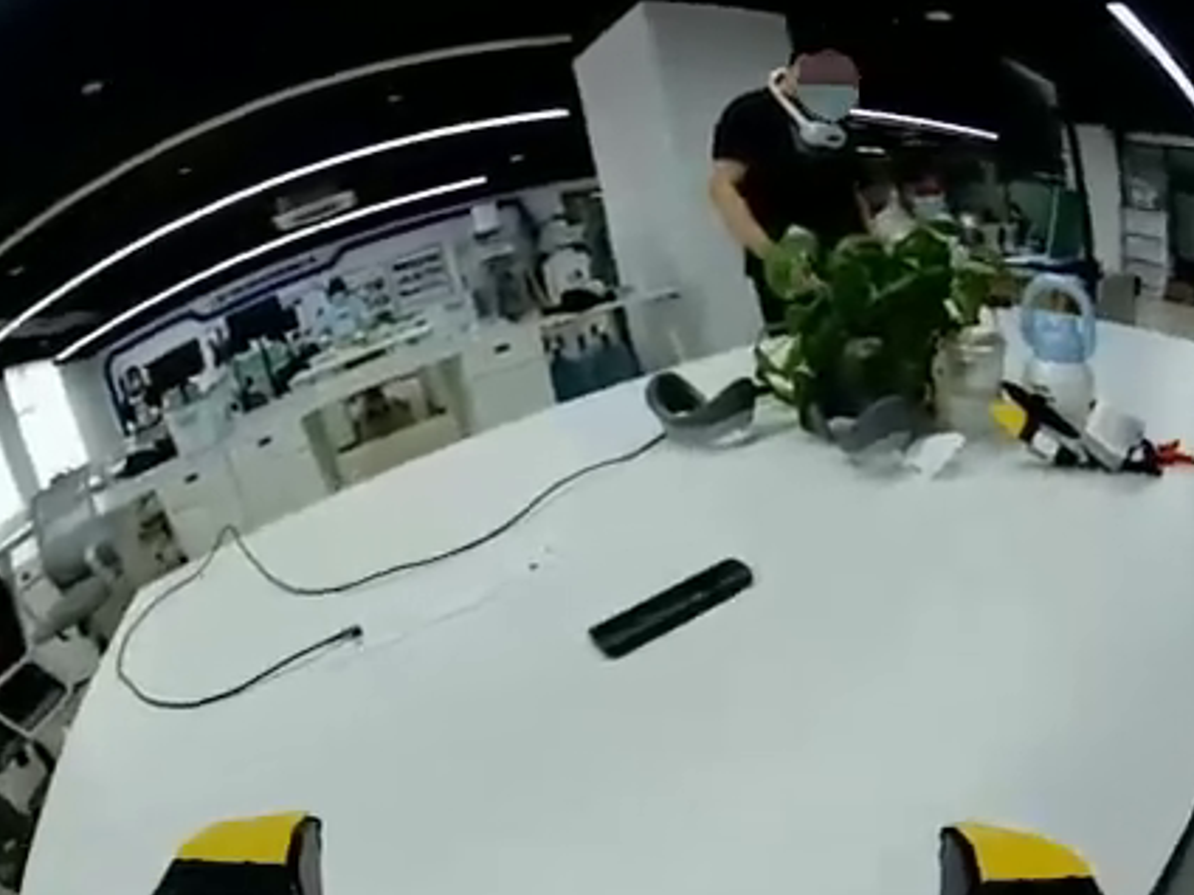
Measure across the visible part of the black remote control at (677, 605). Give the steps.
Physical size ≈ 15.1 cm
Edges: (598, 647), (748, 569)
Apparent size = sqrt((748 - 598)^2 + (647 - 569)^2) = 169 px
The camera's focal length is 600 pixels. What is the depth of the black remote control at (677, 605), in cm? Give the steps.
Distance from the camera = focal length * physical size / apparent size = 600 * 15.1 / 169 = 53.6 cm
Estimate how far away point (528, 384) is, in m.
2.629
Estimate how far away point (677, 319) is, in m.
2.890
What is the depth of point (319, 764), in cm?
41.0
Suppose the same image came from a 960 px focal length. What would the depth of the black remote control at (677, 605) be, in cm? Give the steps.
Distance from the camera = focal length * physical size / apparent size = 960 * 15.1 / 169 = 85.8 cm
